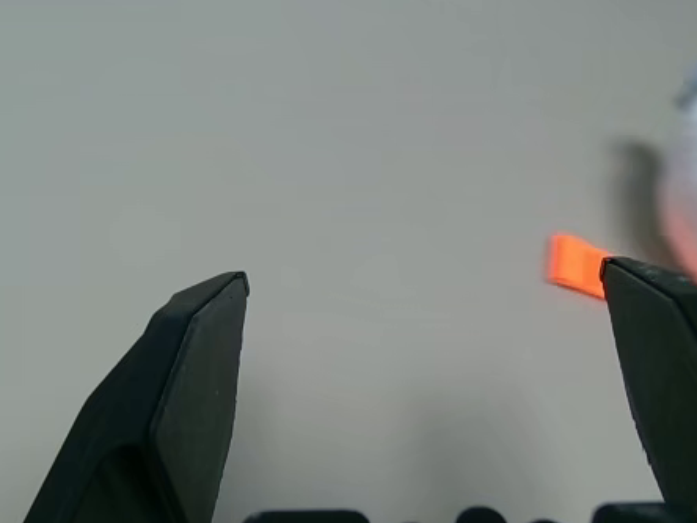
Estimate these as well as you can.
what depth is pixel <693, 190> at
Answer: 0.224 meters
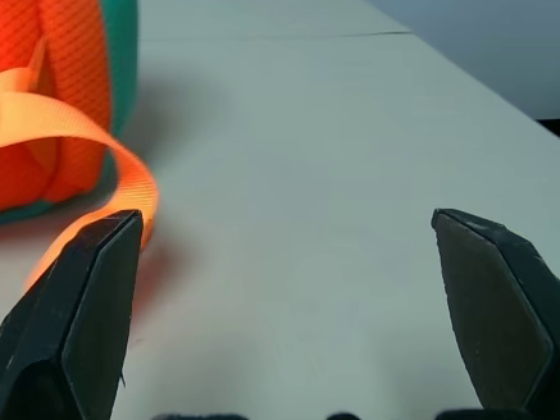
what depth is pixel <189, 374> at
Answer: 0.186 meters
